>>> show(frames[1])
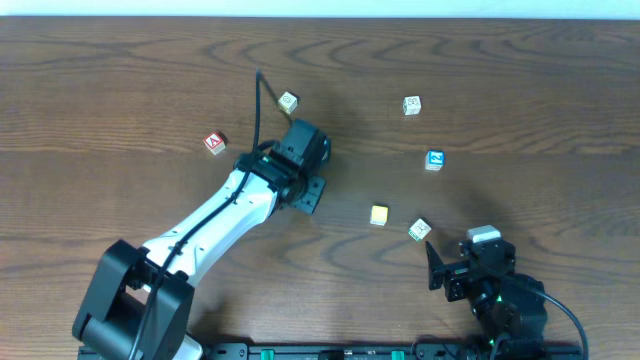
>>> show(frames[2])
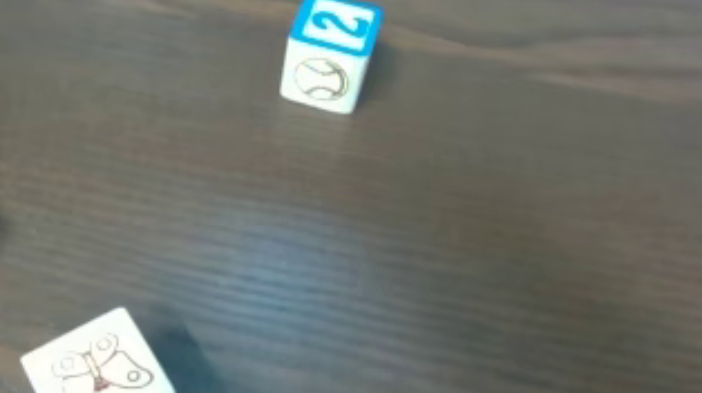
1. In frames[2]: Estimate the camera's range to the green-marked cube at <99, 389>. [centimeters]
17.3 centimetres
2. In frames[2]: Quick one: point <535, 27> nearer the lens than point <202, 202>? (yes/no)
no
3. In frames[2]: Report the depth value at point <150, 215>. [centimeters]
23.9 centimetres
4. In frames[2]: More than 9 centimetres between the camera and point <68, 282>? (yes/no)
yes
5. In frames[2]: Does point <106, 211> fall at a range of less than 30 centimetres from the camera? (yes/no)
yes
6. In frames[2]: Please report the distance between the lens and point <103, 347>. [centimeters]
17.9 centimetres
